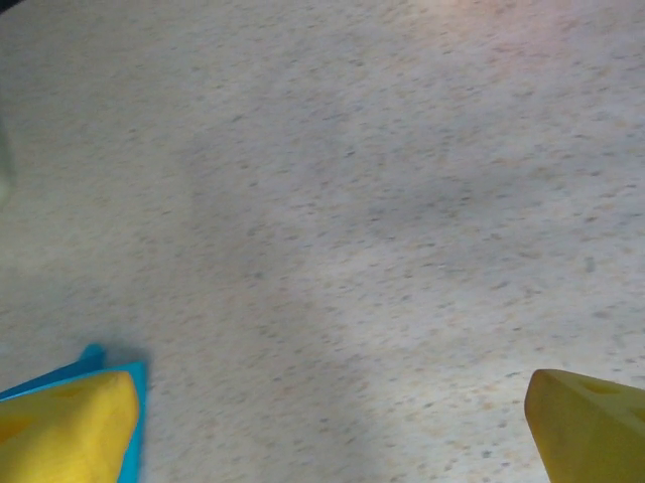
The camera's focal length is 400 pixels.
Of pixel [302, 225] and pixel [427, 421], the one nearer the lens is pixel [427, 421].
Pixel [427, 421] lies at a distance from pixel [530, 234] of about 11.5 centimeters.
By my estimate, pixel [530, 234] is 21.5 centimeters from the camera.
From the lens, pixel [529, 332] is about 20.3 centimeters away.
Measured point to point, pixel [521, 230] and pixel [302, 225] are 13.2 centimeters apart.
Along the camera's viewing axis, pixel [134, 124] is 35.0 centimeters out.
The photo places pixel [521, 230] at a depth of 21.7 centimeters.
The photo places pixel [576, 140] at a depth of 21.8 centimeters.
